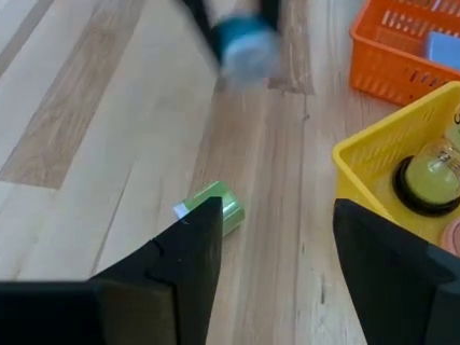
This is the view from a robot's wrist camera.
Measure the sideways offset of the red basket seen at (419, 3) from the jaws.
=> Right: 143 mm.
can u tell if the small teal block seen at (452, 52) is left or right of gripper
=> Right.
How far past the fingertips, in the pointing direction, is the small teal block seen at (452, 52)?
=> Approx. 200 mm.
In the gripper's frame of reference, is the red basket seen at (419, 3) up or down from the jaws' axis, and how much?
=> Up: 72 mm.
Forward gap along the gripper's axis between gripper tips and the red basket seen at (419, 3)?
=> Approx. 243 mm.
